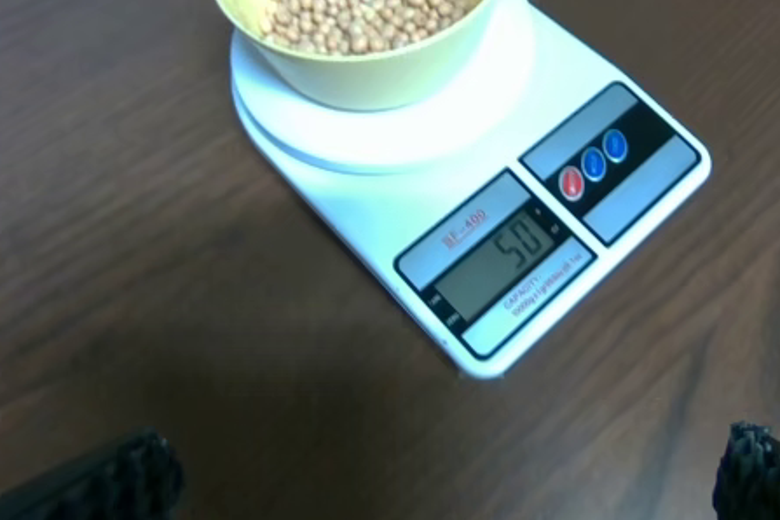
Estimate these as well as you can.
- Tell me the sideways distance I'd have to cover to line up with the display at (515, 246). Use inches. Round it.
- Looks like 1 in to the right.
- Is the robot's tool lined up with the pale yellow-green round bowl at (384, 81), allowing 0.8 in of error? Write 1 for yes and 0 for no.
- 0
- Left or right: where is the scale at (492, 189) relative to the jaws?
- Right, judging by the image.
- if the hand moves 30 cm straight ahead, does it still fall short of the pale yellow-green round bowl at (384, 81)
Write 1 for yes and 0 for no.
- 0
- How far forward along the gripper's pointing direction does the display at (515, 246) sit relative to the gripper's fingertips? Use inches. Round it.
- About 6 in, forward only.
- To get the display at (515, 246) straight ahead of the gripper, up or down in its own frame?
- It's down.
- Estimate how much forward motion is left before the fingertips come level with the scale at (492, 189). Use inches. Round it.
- I'd say 6 in.
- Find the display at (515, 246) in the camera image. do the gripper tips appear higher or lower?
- In the camera image, the gripper tips appear lower than the display at (515, 246).
